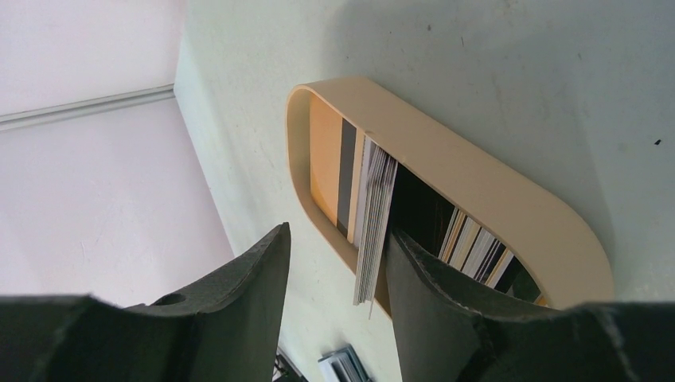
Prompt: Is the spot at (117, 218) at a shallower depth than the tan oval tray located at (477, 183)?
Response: No

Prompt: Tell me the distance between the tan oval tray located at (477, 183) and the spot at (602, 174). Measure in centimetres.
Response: 4.0 cm

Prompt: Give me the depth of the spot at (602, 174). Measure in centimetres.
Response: 11.8 cm

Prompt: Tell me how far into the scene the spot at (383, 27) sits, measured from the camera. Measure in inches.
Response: 7.2 in

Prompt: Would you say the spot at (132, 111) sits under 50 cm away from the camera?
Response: No

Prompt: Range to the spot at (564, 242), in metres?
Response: 0.115 m

